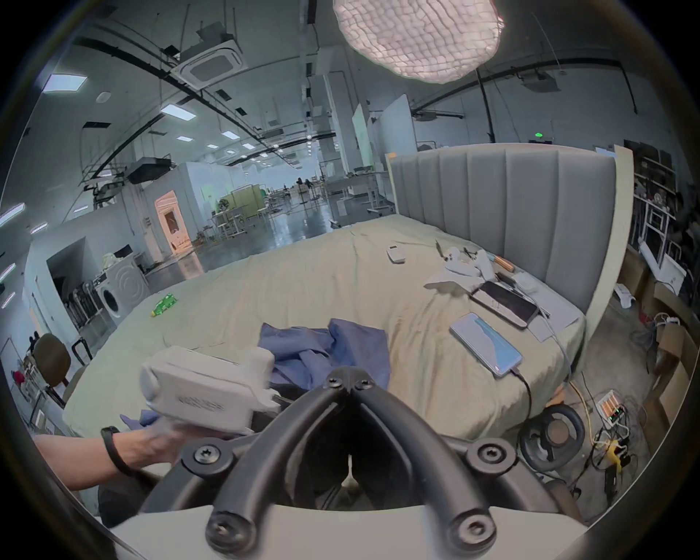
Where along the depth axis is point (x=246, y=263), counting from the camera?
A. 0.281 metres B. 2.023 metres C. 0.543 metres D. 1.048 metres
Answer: D
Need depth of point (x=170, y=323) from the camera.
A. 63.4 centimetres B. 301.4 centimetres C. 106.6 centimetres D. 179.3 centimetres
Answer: A
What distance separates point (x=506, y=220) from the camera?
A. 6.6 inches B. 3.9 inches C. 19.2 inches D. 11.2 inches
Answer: C
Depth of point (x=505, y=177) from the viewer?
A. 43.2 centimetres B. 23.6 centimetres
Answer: A
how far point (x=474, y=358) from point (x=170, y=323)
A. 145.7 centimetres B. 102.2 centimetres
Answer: B
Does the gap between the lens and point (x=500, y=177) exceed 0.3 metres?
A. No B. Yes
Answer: B
